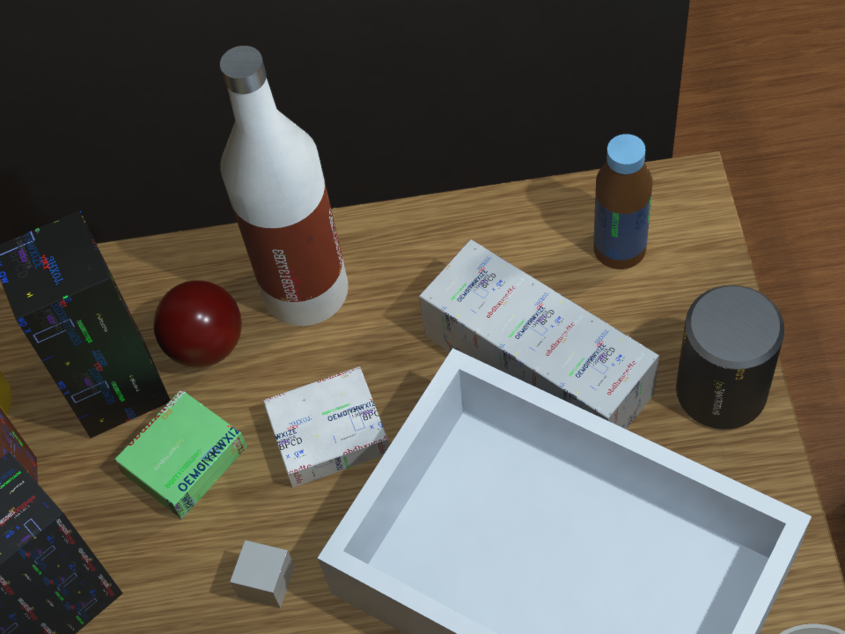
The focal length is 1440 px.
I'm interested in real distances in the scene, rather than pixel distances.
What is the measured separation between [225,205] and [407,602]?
66.5 centimetres

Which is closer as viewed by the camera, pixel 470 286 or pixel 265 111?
pixel 265 111

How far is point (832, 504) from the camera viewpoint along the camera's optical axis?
2.079m

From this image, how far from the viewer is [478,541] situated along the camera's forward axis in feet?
3.714

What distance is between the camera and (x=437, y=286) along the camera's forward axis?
1.181m

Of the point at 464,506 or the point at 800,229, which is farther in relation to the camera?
the point at 800,229

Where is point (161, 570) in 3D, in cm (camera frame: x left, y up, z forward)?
(20.7, -20.1, 114.4)

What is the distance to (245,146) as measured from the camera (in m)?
1.067

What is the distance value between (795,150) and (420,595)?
157.7cm

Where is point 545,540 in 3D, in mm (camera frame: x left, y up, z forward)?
(-96, -174, 1128)

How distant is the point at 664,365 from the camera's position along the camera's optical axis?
3.943 feet

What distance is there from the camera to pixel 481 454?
1.170 m

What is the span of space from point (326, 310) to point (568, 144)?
0.438 metres

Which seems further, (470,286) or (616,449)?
(470,286)

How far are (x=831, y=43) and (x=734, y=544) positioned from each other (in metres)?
1.616

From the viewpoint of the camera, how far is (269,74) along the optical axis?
1406 millimetres

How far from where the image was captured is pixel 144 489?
117.4 cm
